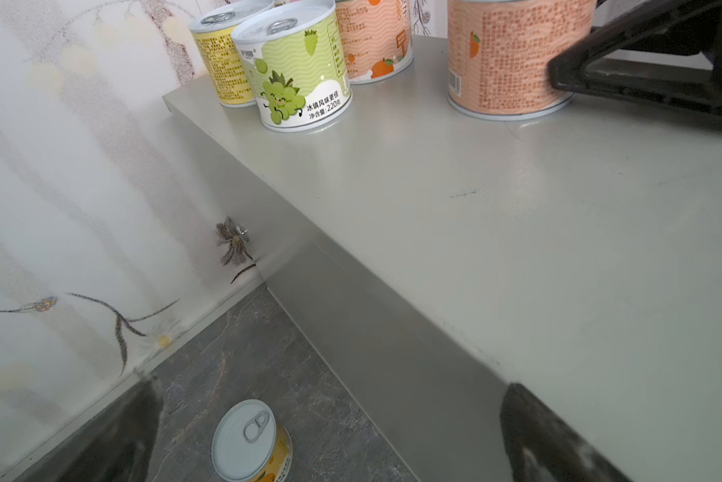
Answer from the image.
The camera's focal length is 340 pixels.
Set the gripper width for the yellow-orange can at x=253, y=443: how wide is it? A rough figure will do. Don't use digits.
Ninety-three millimetres.

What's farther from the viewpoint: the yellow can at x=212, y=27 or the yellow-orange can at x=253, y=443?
The yellow-orange can.

